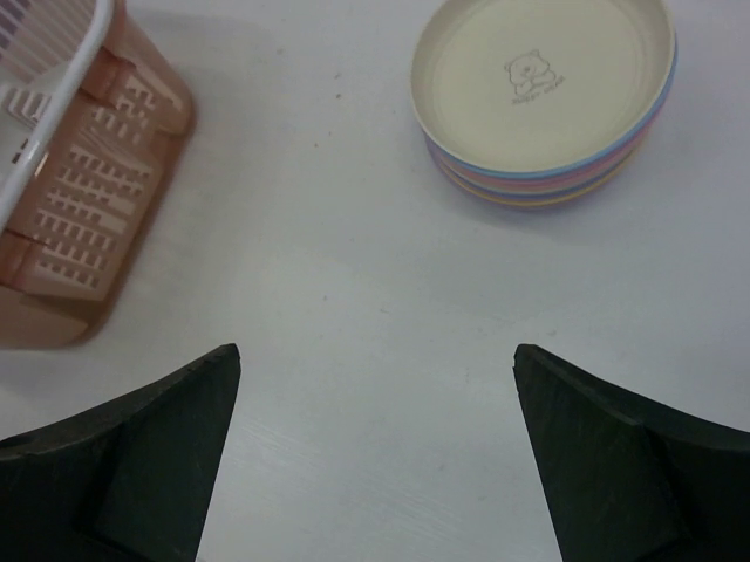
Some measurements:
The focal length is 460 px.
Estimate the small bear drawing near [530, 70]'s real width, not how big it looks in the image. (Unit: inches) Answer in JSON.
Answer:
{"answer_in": 1.3}
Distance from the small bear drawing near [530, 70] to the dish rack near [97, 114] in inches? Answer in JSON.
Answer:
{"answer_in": 15.1}
